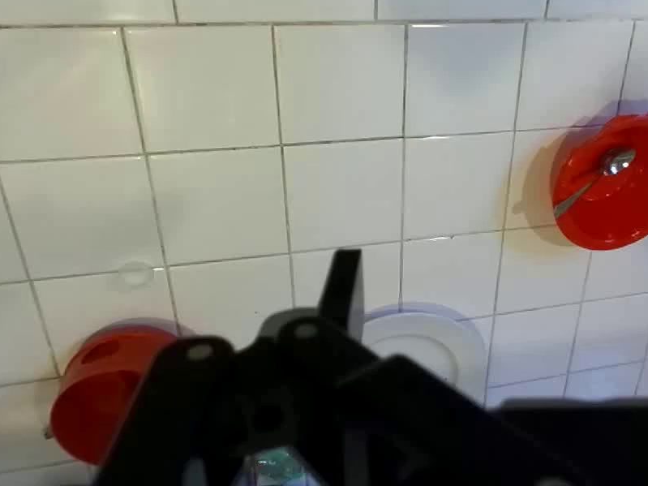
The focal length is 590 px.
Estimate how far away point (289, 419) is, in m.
0.115
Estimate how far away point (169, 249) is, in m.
0.540
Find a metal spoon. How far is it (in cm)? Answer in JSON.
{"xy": [617, 160], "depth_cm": 58.9}
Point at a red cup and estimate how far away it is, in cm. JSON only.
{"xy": [109, 365], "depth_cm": 50.1}
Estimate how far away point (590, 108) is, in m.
0.584
